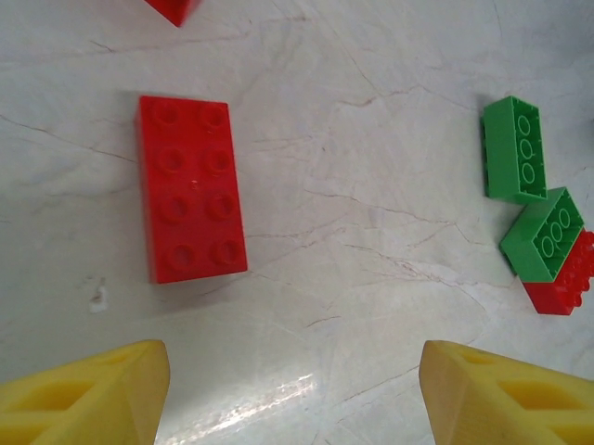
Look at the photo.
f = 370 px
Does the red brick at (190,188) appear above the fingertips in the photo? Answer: yes
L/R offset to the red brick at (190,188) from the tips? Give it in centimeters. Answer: left by 3.5 cm
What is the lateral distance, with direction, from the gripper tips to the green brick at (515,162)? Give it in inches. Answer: right by 5.3 in
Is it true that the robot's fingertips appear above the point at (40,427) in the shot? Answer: yes
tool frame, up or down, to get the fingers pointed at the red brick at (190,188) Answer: up
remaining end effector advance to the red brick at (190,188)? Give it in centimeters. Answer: 4.9 cm
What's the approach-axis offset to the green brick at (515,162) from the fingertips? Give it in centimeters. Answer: 14.5 cm
